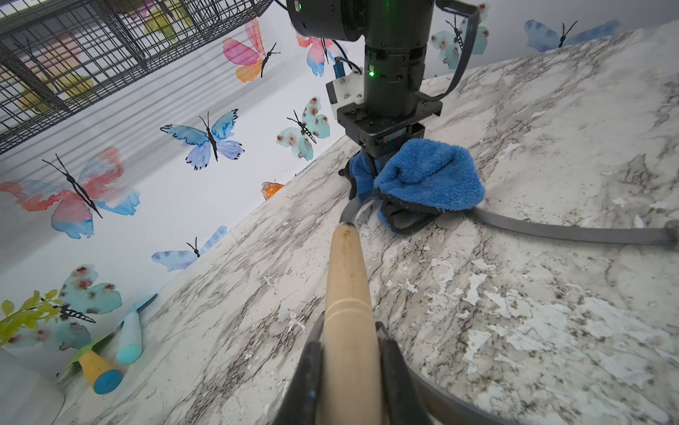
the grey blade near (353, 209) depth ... 30.3 centimeters.
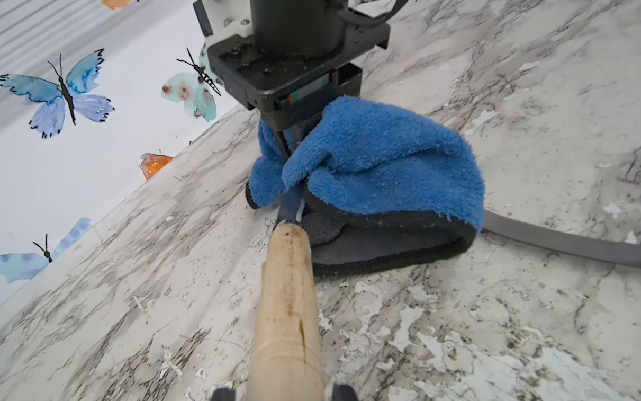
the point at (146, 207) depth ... 43.3 centimeters.
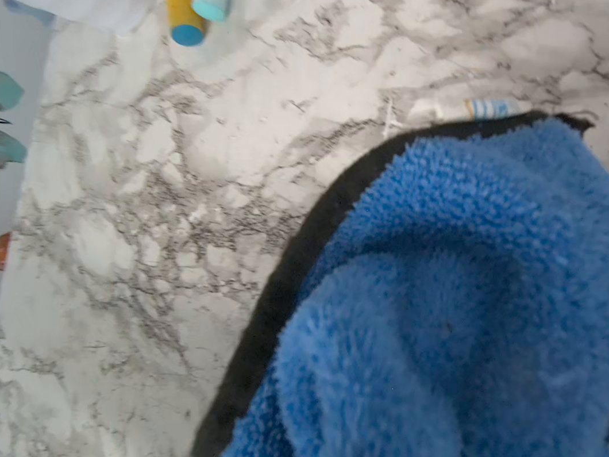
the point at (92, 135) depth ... 48.3 centimeters.
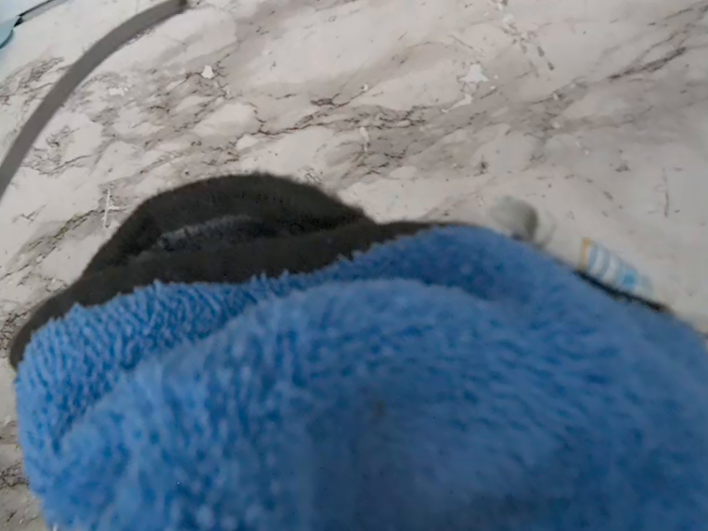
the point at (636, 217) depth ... 29.6 centimeters.
